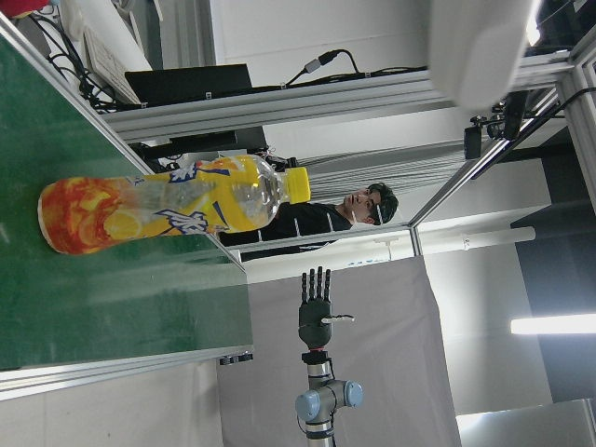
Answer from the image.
How much distance separates the camera from the point at [53, 236]?
A) 578mm B) 342mm C) 202mm D) 119mm
Answer: B) 342mm
Looking at this photo, what's the depth of the point at [399, 398]?
A) 2737mm B) 1708mm
Answer: B) 1708mm
Find the depth of the point at [238, 213].
A) 345mm B) 72mm C) 157mm D) 756mm
Answer: A) 345mm
How much extra depth does the point at [224, 335] have over the point at [140, 368]?
A) 1043mm B) 542mm
Answer: B) 542mm
Check whether the distance from the camera to the point at [11, 34] is below 100mm.
A) Yes B) No
Answer: B) No
Distance of the point at [11, 34] relative to the point at [53, 236]?
A) 240mm B) 162mm
Answer: B) 162mm
How far do you reckon the point at [140, 368] is from the point at [238, 213]?
A) 144mm B) 551mm C) 281mm D) 1079mm
Answer: C) 281mm
How far off is the point at [153, 207] from whoever took this picture?
A) 616mm B) 348mm
Answer: B) 348mm
